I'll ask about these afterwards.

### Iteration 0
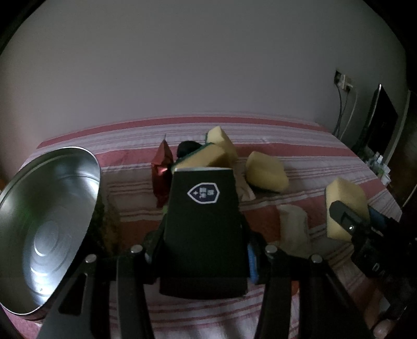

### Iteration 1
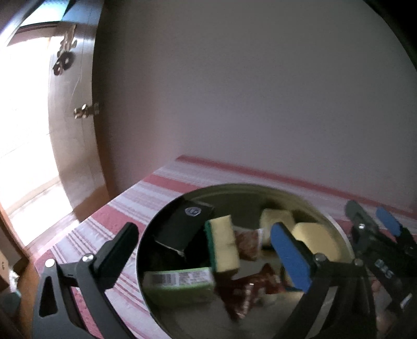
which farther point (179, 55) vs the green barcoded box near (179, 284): point (179, 55)
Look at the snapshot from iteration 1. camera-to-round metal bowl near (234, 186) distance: 261 mm
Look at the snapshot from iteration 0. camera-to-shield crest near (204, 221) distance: 105 mm
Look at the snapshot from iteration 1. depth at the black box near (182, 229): 179 mm
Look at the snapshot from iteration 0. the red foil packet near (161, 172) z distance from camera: 193 mm
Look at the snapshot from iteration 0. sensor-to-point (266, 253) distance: 75 mm
